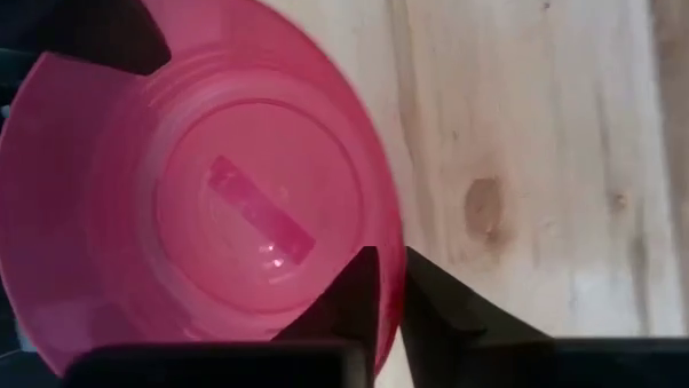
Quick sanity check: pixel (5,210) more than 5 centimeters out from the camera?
yes
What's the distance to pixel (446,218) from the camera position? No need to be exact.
18 centimeters
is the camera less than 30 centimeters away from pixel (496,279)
yes
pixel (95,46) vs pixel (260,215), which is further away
pixel (260,215)
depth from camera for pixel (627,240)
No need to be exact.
14 centimeters
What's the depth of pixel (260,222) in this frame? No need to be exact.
13 centimeters
